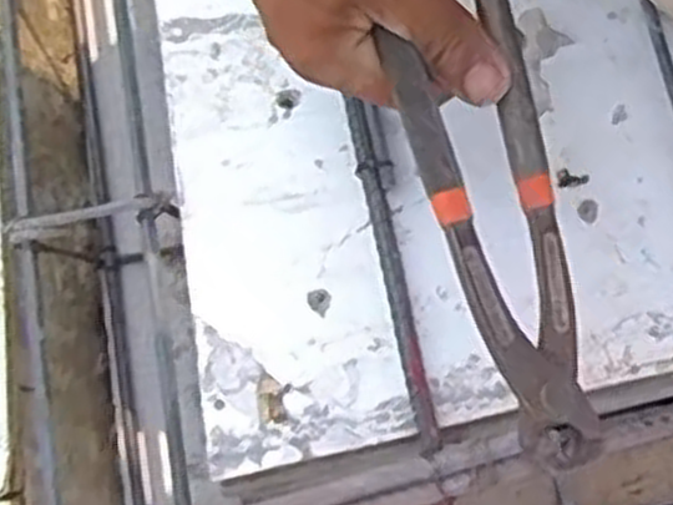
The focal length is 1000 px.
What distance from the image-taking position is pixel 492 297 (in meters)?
0.364

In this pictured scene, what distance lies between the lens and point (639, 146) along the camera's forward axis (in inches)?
18.34

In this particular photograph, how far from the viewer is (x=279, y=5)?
372mm

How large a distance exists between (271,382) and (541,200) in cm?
15.9

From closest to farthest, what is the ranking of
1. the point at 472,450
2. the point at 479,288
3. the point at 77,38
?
1. the point at 479,288
2. the point at 472,450
3. the point at 77,38

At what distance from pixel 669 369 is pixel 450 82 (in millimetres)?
172

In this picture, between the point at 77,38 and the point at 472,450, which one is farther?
the point at 77,38

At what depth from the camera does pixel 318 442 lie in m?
0.456

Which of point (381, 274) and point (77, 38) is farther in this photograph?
point (77, 38)

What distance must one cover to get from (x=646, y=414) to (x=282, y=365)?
0.535 feet

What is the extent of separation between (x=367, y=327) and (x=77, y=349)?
0.630 ft

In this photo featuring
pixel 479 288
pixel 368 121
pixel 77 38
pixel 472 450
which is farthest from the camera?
pixel 77 38

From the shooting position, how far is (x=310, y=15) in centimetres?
36.4

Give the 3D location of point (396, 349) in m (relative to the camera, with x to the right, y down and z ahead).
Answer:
(0.028, 0.044, 0.459)

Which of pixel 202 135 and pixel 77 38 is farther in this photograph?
pixel 77 38

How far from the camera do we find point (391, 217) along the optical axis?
46.9 centimetres

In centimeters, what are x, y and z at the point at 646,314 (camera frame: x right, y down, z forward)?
(14.2, 2.9, 44.7)

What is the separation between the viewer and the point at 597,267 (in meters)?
0.455

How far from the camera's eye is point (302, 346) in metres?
0.466

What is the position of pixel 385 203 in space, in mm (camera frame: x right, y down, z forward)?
(23, -23, 466)

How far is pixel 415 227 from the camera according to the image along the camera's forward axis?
0.471 meters

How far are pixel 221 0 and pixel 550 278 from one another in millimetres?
236

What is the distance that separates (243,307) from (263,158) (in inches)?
2.82
